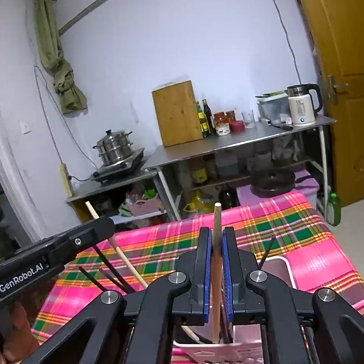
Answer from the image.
The picture puts the pink holder seen at 233,355 at a depth of 0.2 m.
The distance of the spot at 38,129 from the pink holder seen at 233,355 is about 1.6 m.
Measured from the camera, the spot at 175,247 is 0.6 m away.
The camera is separated from the spot at 38,129 by 1.3 m.
The spot at 175,19 lies at roughly 1.3 m from the camera.
Checking the spot at 59,218 against the spot at 176,142, the one with less depth is the spot at 59,218.
Given the spot at 291,155 and the spot at 173,228, the farther one from the lens is the spot at 291,155.
In the real scene, the spot at 175,247 and the spot at 176,142 are separated by 1.2 m, point to point.
